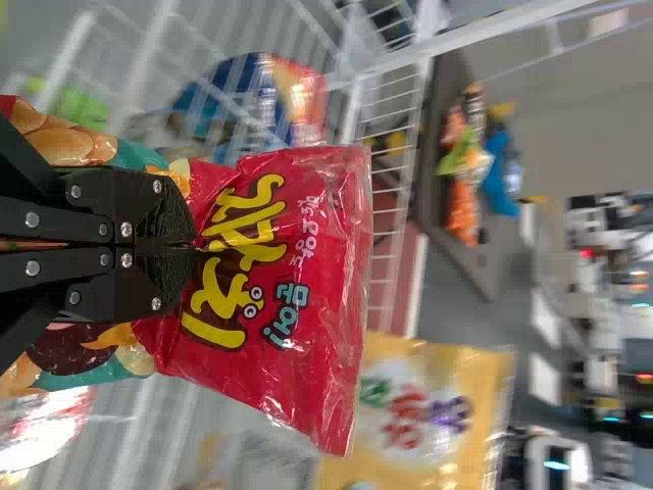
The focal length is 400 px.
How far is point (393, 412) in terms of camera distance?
28.9 cm

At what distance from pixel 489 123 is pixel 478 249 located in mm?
576

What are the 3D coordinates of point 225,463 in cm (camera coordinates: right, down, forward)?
(-8.5, 17.9, 32.3)

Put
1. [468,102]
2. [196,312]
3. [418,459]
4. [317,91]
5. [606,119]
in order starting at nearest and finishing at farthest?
[196,312] < [418,459] < [317,91] < [468,102] < [606,119]

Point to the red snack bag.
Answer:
[297,219]

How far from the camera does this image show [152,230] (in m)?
0.14

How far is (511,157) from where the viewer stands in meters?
1.64

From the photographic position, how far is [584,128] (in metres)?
1.78

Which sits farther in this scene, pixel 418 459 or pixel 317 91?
pixel 317 91

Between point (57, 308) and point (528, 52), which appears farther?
point (528, 52)

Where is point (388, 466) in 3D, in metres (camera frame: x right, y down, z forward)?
(0.040, 0.156, 0.278)

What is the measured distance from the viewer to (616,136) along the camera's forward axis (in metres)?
1.75

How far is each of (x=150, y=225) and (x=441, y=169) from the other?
114.7 cm

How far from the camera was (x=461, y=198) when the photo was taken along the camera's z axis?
47.98 inches

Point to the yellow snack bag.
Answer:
(424, 409)

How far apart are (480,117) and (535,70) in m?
0.54

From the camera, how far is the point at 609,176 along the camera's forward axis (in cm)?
196.8

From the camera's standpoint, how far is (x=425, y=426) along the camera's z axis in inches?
11.02

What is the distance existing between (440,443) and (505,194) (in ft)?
4.86

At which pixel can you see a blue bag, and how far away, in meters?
(235, 84), 0.455 meters
